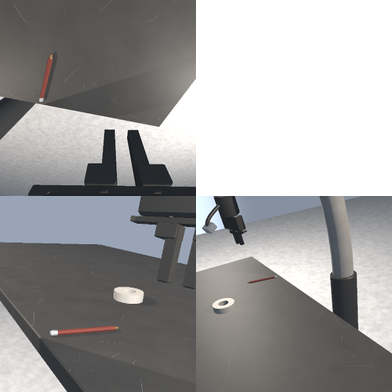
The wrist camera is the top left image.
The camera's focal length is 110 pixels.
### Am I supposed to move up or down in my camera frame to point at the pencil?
up

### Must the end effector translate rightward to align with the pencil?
no

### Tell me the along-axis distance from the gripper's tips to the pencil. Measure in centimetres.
9.8

